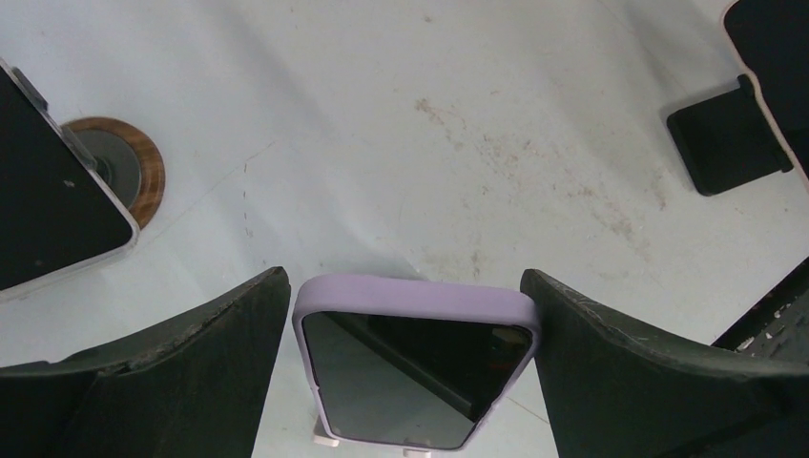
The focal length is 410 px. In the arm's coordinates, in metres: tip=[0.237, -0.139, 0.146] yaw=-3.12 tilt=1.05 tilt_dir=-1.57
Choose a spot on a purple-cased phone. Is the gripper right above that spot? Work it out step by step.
Purple-cased phone: at (366, 295)
Going straight down, the gripper lands at: (400, 278)
Gap right in the image ~ -0.010 m
Gap up in the image ~ -0.006 m
Image right, in the arm's axes = (cos(yaw), sin(yaw)) = (cos(-3.12), sin(-3.12)) = (-1.000, -0.022)
Image up, in the arm's axes = (-sin(yaw), cos(yaw)) = (0.022, -1.000)
Move = gap right * image right + gap up * image up = -0.010 * (-1.000, -0.022) + (-0.006) * (0.022, -1.000) = (0.010, 0.006) m
Target = tip + move = (0.237, -0.139) + (0.010, 0.006) = (0.247, -0.133) m
Length of the move = sqrt(0.010**2 + 0.006**2) = 0.012 m
Lined up (within 0.02 m)? 0.012 < 0.02, so yes
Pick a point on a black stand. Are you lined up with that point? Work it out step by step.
Black stand: at (732, 152)
Going straight down, the gripper lands at: (400, 278)
Gap right in the image ~ 0.252 m
Gap up in the image ~ 0.102 m
Image right, in the arm's axes = (cos(yaw), sin(yaw)) = (cos(-3.12), sin(-3.12)) = (-1.000, -0.022)
Image up, in the arm's axes = (-sin(yaw), cos(yaw)) = (0.022, -1.000)
Move = gap right * image right + gap up * image up = 0.252 * (-1.000, -0.022) + 0.102 * (0.022, -1.000) = (-0.250, -0.108) m
Target = tip + move = (0.237, -0.139) + (-0.250, -0.108) = (-0.013, -0.247) m
Length of the move = sqrt((-0.250)**2 + (-0.108)**2) = 0.272 m
Lined up (within 0.02 m)? 0.272 >= 0.02, so no
